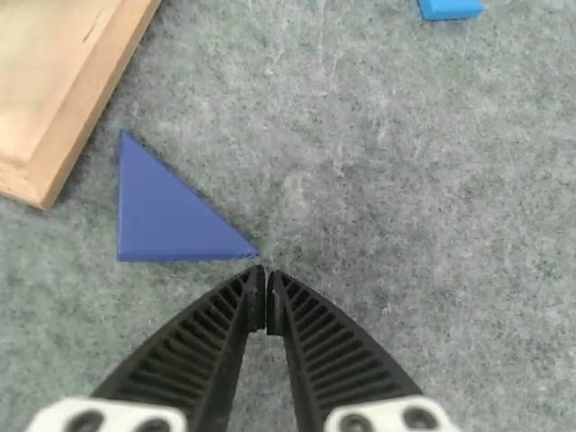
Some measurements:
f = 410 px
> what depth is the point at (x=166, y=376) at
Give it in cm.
roughly 8.8 centimeters
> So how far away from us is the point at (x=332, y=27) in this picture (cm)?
roughly 19.9 centimeters
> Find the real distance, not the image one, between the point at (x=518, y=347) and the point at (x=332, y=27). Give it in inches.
roughly 6.8 inches
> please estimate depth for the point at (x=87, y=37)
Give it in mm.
roughly 160 millimeters
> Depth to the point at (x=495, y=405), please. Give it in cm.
roughly 17.4 centimeters
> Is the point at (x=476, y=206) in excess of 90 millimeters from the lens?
yes
